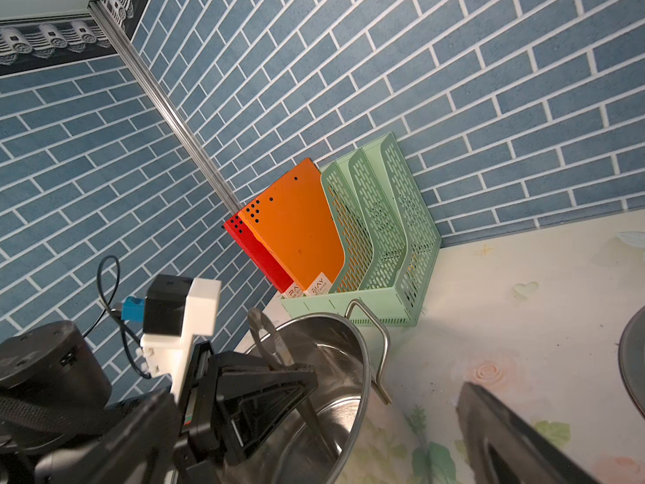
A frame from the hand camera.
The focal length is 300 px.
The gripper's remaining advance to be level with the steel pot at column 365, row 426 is 104 millimetres.
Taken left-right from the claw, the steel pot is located 49 millimetres to the right.
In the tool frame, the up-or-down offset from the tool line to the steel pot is 181 millimetres down.
